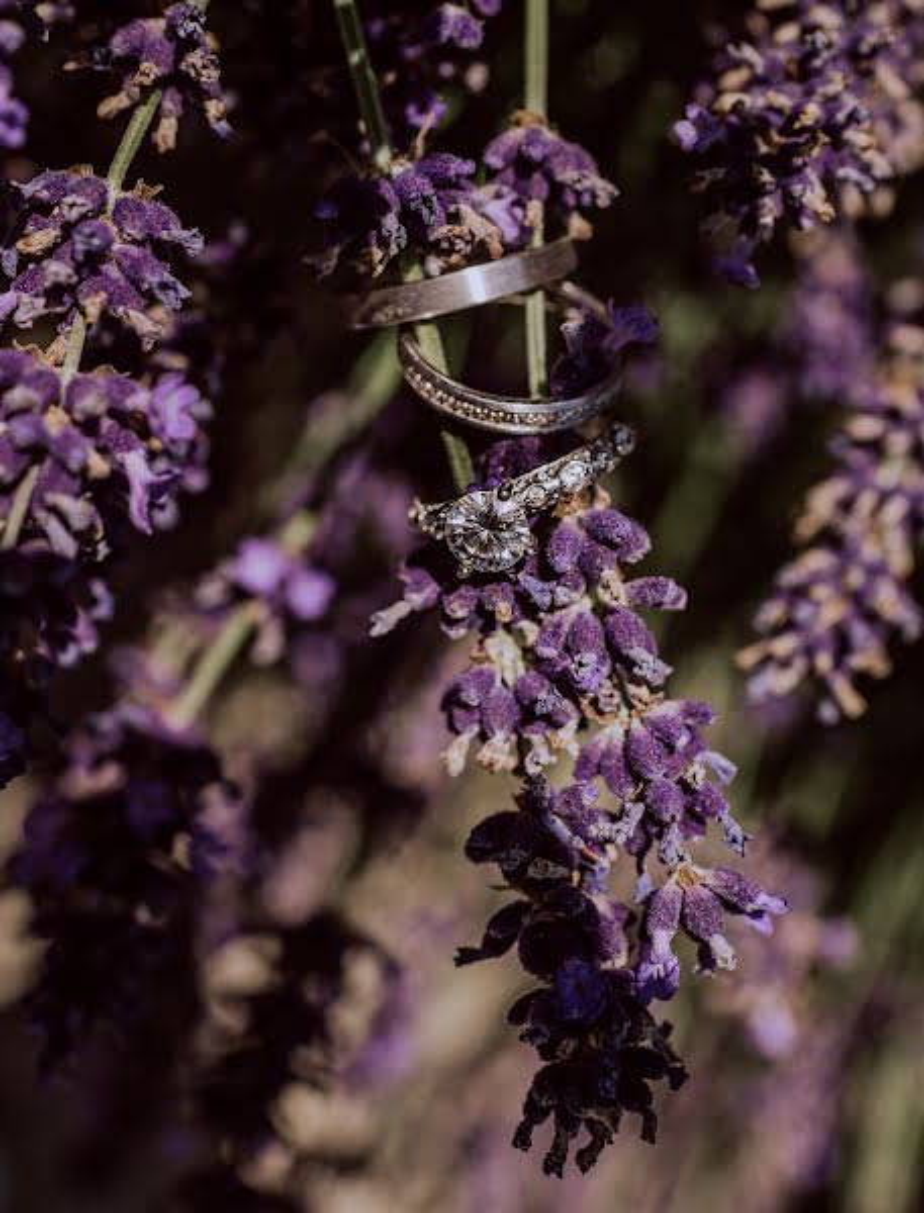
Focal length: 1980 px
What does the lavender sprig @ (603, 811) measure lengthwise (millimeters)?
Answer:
About 61 mm, I think.
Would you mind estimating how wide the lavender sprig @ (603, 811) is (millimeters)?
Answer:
Probably around 22 mm.
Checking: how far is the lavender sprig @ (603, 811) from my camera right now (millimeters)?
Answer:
Roughly 170 mm.
